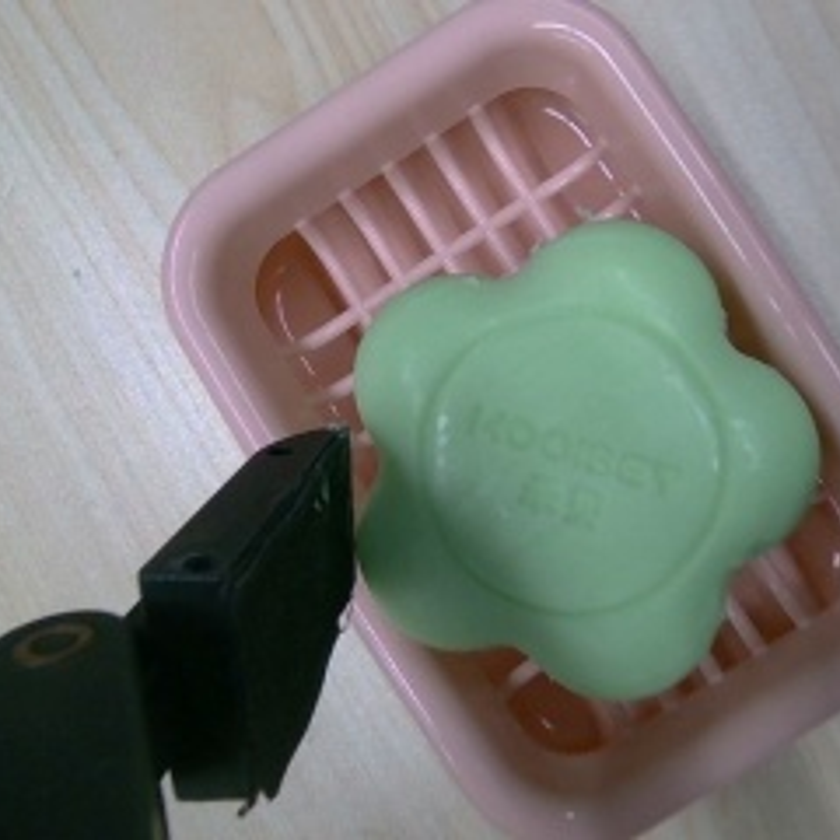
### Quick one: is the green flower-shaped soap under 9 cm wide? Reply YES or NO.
YES

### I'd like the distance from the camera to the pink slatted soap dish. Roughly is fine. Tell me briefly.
About 12 cm.

